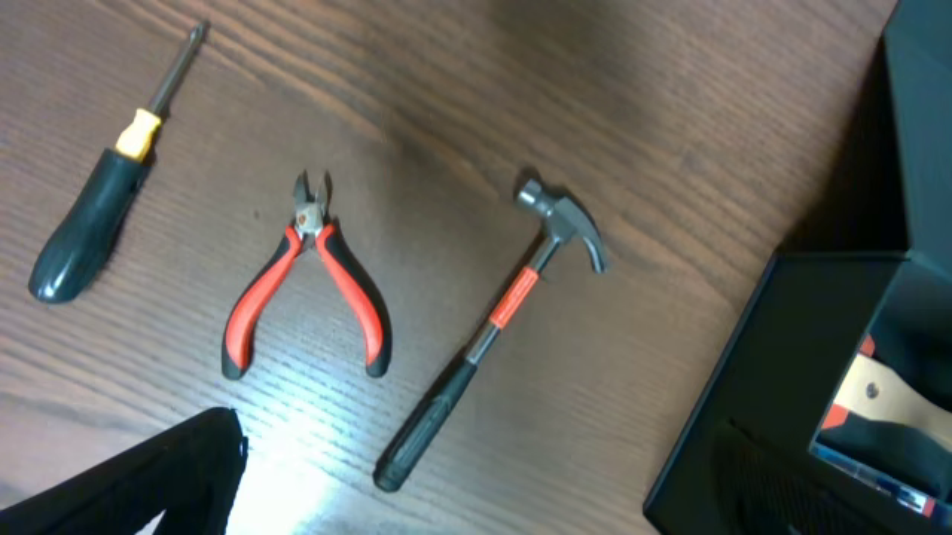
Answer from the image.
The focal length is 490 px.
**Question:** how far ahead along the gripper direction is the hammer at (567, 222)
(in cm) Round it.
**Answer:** About 18 cm.

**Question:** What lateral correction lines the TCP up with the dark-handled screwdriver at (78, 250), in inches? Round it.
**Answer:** Left: 7 in.

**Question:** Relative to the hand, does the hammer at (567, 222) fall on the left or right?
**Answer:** Right.

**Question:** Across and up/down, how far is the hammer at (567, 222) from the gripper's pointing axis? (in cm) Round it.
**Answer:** Right: 5 cm, down: 2 cm.

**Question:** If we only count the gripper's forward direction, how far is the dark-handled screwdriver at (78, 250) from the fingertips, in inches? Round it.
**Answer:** About 5 in.

